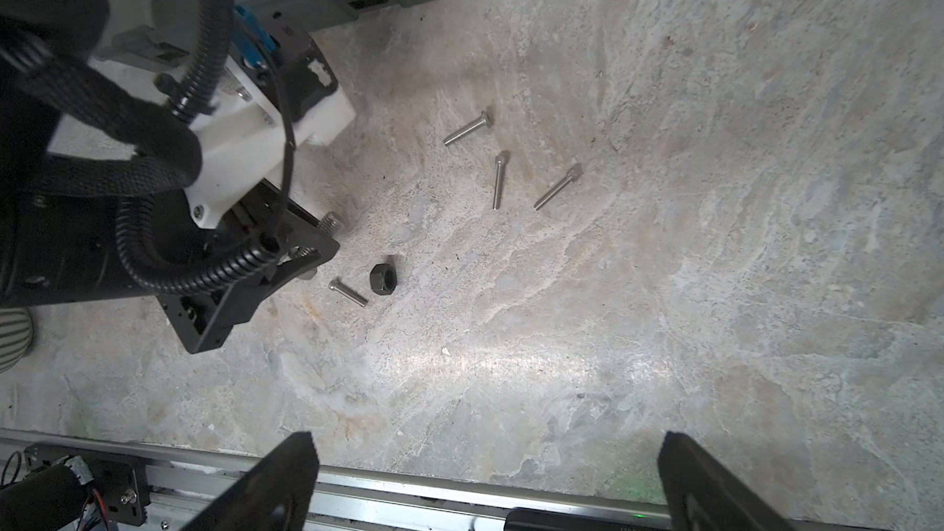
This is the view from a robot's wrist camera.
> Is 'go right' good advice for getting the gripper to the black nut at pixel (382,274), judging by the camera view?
No
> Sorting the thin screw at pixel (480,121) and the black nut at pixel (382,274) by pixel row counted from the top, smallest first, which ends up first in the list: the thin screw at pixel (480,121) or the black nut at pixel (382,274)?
The thin screw
